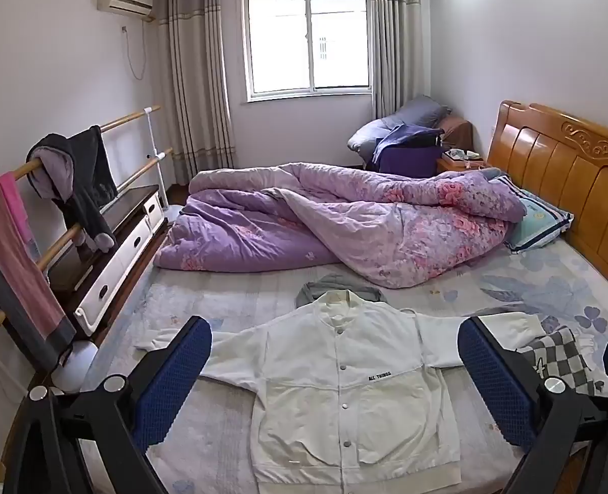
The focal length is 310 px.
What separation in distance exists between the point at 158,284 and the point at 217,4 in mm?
3132

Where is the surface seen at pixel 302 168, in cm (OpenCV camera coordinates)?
(-1.4, -46.2, 177.9)

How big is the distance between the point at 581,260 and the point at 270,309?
4.604 ft

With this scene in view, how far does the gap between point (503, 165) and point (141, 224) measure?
2718mm

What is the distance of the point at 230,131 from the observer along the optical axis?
3386 mm

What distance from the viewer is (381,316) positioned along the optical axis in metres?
0.96

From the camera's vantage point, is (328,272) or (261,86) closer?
(328,272)

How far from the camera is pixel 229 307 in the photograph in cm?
109.0

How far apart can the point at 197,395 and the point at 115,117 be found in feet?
9.17

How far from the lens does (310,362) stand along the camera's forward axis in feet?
2.75

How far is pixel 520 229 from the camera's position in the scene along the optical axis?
119.8 cm

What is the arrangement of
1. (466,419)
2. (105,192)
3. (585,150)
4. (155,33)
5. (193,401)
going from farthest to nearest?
(155,33)
(105,192)
(585,150)
(193,401)
(466,419)

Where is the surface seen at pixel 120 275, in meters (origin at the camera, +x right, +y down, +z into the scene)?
(-1.291, 0.213, 1.881)

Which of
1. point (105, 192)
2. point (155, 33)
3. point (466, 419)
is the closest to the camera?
point (466, 419)

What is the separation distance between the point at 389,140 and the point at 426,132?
32.6cm

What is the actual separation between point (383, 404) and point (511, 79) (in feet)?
7.25

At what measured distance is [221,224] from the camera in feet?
4.71

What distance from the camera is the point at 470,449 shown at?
540 mm

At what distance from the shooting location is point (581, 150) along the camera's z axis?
99.9 cm

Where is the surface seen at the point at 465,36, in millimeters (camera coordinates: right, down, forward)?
(1417, -1914, 2038)

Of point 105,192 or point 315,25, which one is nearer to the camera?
point 105,192

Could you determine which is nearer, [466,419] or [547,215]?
[466,419]

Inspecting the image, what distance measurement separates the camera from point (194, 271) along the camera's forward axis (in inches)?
50.73
